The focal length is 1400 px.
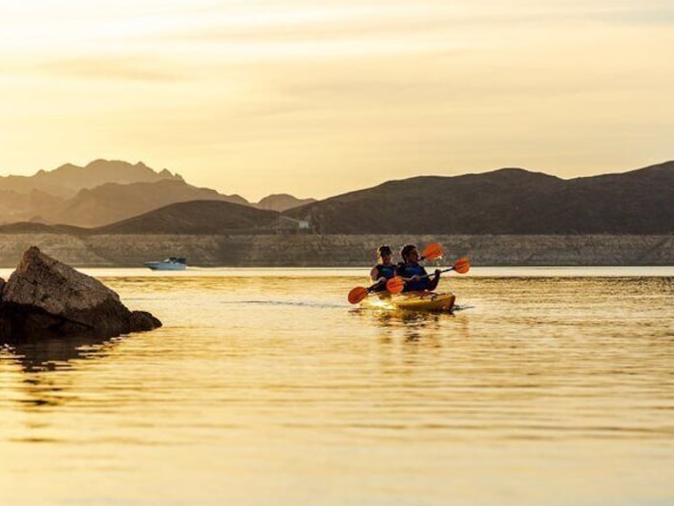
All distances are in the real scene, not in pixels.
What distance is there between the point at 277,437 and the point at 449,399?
572 centimetres

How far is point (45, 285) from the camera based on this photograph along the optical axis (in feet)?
148

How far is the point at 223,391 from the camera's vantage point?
85.9 feet

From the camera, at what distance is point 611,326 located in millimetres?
48096

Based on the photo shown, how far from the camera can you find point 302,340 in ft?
135

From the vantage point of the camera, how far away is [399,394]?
25.4 meters

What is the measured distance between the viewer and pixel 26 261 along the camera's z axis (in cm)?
4461

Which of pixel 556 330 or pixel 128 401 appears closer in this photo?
pixel 128 401

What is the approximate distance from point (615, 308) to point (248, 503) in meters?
49.0

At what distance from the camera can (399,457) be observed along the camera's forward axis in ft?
57.7

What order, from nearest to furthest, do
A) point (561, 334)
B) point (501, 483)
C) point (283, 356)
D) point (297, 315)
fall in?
point (501, 483) < point (283, 356) < point (561, 334) < point (297, 315)

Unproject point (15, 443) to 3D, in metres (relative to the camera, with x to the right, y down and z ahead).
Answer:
(-4.39, 2.60, 19.07)

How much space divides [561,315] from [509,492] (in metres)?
40.7

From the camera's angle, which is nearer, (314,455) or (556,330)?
(314,455)

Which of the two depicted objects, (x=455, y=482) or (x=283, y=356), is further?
(x=283, y=356)

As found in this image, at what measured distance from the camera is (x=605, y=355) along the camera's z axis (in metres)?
34.9

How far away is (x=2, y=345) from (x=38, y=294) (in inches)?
194

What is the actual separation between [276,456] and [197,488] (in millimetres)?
2413

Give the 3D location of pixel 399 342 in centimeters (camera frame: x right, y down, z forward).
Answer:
(180, 257, 4046)

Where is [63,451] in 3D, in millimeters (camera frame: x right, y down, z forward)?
(-3572, 2590, 18235)

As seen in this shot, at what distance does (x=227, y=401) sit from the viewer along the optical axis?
24.3 meters

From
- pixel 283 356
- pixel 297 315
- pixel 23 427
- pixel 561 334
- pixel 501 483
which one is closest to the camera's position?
pixel 501 483

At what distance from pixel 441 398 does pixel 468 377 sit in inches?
174
